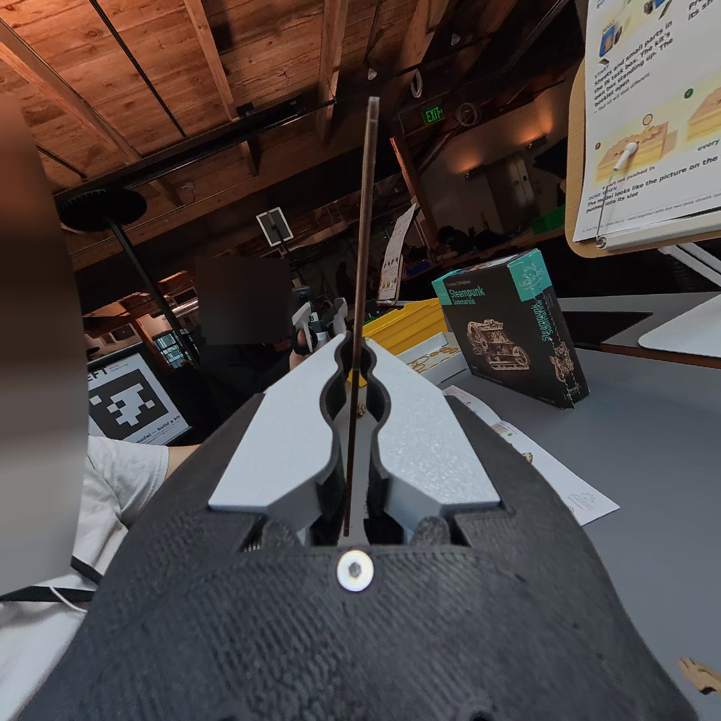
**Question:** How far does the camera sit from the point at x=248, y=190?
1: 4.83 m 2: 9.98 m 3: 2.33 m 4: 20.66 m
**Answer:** 1

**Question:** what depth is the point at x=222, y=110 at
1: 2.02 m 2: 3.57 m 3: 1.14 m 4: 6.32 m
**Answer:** 2

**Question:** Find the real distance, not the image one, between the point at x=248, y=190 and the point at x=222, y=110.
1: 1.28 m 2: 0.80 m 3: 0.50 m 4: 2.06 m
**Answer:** 1

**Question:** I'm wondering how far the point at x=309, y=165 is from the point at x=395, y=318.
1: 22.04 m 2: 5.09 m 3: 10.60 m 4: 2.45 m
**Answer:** 2

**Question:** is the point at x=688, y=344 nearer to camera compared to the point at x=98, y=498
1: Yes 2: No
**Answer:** 1

